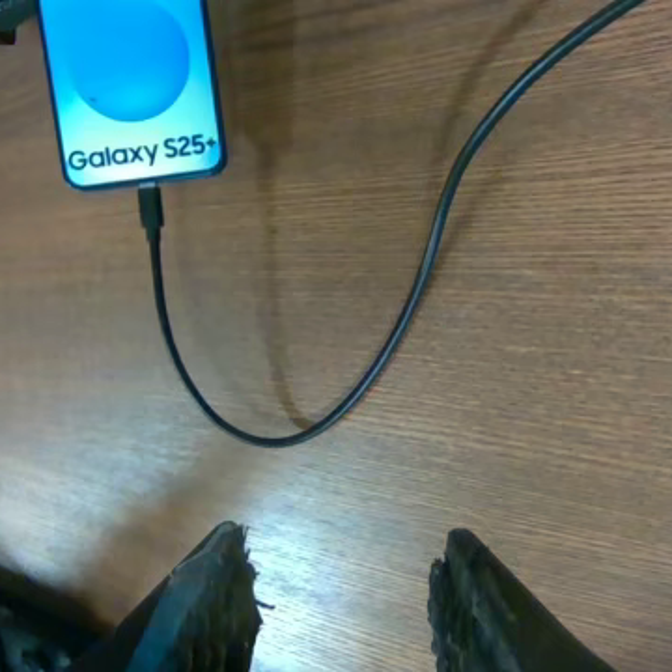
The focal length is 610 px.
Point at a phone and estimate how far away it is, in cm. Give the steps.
Position in the image: (131, 64)
Edges: (51, 97), (216, 76)
Size in the image = sqrt((216 - 51)^2 + (97 - 76)^2) = 166 px
Actual size: about 7.2 cm
Depth = focal length * actual size / size in the image = 610 * 7.2 / 166 = 26.5 cm
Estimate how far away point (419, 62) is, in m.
0.250
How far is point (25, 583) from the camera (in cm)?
41.7
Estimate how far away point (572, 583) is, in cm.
22.4
